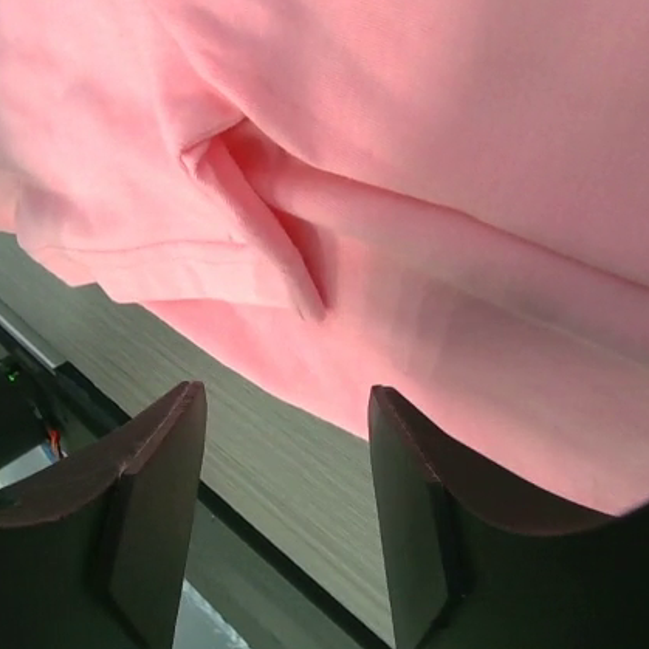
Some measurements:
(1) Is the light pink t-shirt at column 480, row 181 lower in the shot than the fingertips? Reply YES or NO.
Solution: NO.
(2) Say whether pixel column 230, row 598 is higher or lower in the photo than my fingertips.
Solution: Lower.
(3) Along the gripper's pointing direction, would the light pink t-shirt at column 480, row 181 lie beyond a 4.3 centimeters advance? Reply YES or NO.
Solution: NO.
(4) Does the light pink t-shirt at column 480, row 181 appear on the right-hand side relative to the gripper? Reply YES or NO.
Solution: YES.
